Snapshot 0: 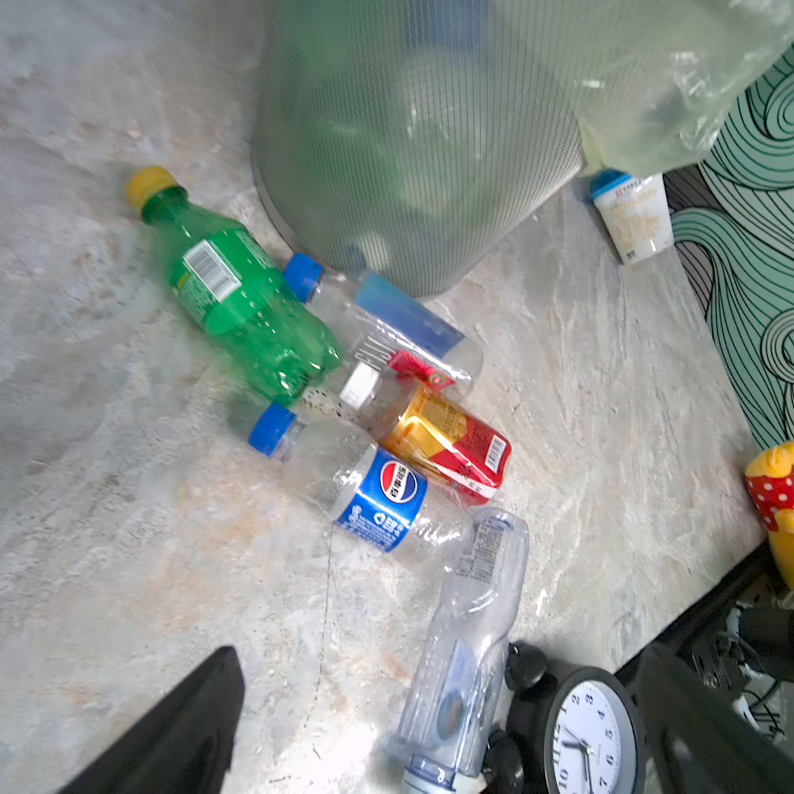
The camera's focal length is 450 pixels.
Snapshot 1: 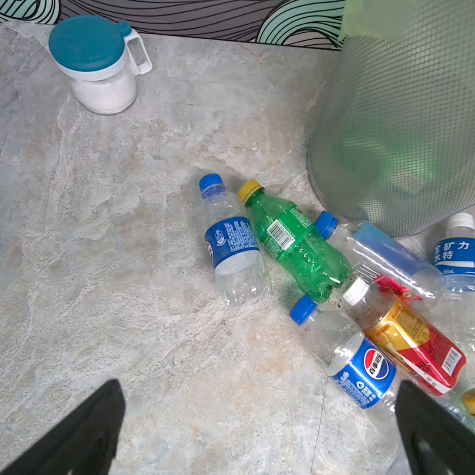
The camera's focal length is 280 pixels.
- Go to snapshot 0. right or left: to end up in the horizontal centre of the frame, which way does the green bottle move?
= right
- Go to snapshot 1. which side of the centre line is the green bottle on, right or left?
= right
